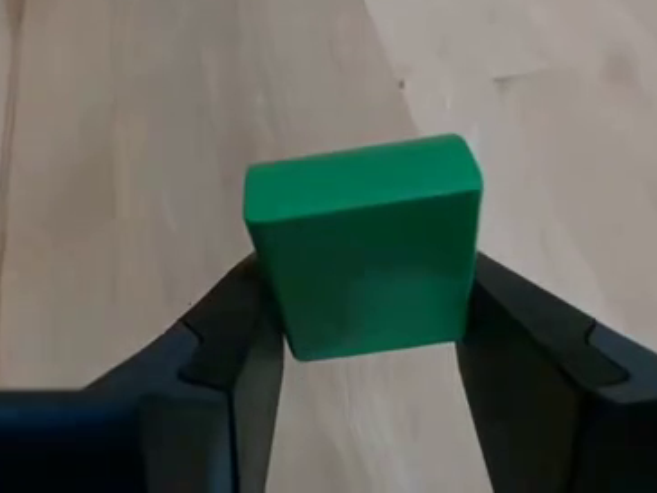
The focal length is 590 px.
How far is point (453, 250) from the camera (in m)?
0.081
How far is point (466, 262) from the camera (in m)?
0.083
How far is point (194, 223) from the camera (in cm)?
25.0
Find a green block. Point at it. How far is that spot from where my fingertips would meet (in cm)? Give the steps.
Where the fingertips would meet: at (365, 271), depth ~ 10.9 cm
Green block: at (361, 215), depth ~ 7.6 cm
Forward = object depth - fingertip depth = 7.6 - 10.9 = -3.3 cm
Right of the fingertips ~ -0.4 cm
Down from the fingertips ~ -1.3 cm
Straight-line distance = sqrt(forward**2 + right**2 + down**2) = sqrt((-3.3)**2 + (-0.4)**2 + (-1.3)**2) = 3.6 cm
